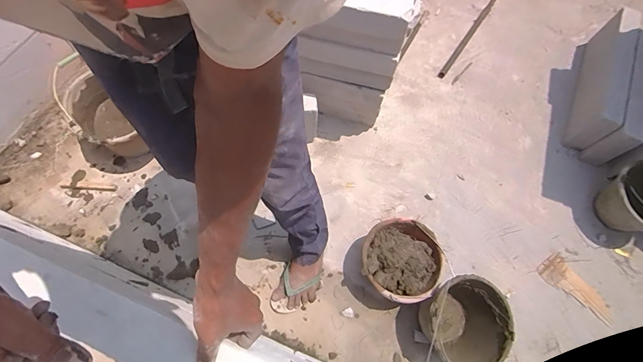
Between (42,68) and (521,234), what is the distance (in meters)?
1.726

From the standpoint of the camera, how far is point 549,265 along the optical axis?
1142 mm

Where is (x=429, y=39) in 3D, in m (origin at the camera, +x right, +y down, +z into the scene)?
(0.459, -0.598, 1.492)

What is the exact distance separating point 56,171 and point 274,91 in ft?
4.019

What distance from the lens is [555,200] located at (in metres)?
1.245

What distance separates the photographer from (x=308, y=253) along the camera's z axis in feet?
3.318

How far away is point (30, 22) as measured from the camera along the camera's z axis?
0.294 meters

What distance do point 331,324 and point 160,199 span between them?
2.289 ft

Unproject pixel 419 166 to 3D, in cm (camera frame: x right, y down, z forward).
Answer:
(35.5, -5.2, 126.5)

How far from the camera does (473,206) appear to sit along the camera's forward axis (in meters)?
1.206

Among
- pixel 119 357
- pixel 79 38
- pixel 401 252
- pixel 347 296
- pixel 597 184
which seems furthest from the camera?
pixel 597 184

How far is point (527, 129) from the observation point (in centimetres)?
133.6

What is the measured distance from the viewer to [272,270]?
1.117m

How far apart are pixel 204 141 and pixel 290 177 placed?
1.208 feet

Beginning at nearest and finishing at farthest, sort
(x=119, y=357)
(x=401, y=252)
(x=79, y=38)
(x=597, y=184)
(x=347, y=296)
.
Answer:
(x=79, y=38)
(x=119, y=357)
(x=401, y=252)
(x=347, y=296)
(x=597, y=184)

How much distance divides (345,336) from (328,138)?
0.681 m

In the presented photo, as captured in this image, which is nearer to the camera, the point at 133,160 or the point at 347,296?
the point at 347,296

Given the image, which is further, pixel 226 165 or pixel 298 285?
pixel 298 285

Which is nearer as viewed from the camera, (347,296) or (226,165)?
(226,165)

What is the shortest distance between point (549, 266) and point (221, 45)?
1.278 m

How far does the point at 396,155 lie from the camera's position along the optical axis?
1284 mm

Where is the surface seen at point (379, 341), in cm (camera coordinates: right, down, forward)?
(17.4, 48.7, 105.0)

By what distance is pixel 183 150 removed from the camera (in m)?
0.705
